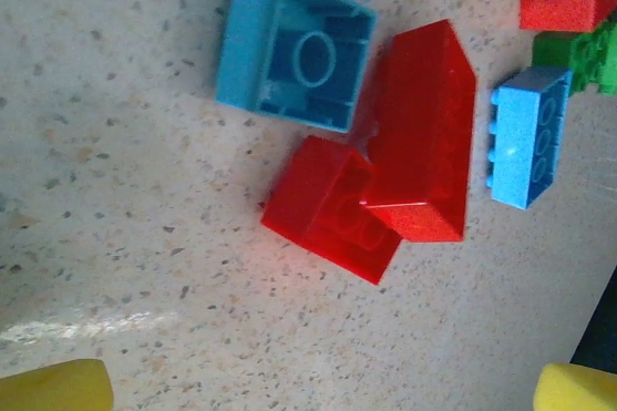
[INFO] fingertip-to-upturned blue brick lateral offset: Left: 0.7 cm
[INFO] remaining stroke from the fingertips to the upturned blue brick: 4.0 cm
[INFO] Up/down to aim the fingers at the upturned blue brick (camera frame): Up
